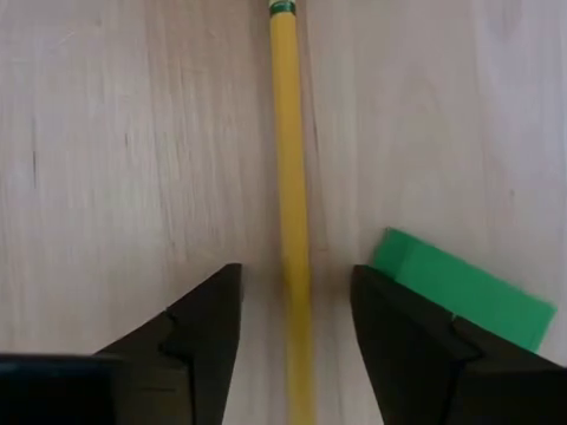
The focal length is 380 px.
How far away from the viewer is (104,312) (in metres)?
0.103

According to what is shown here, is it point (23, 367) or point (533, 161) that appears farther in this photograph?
point (533, 161)

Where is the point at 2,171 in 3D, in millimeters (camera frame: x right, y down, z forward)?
(-79, -12, 102)

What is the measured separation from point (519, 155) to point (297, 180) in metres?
0.061

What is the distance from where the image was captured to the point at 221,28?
4.10 inches

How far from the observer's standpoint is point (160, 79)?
0.104m

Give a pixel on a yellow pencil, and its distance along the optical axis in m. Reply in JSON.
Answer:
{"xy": [286, 177], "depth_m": 0.099}

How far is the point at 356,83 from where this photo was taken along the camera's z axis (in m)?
0.106

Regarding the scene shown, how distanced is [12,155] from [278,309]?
0.086m

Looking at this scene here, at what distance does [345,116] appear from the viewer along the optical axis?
105mm

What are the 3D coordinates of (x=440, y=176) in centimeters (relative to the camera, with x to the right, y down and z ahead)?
(4.2, -1.0, 10.6)

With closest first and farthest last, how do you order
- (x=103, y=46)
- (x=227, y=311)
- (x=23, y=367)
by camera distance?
(x=23, y=367), (x=227, y=311), (x=103, y=46)

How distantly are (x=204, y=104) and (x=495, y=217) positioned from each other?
85mm

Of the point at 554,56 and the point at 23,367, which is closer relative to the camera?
the point at 23,367

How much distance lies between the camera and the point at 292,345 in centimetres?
10.1

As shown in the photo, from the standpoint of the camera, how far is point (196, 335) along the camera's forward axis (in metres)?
0.064

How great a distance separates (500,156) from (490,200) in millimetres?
12

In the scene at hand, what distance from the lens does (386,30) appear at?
10.6 centimetres
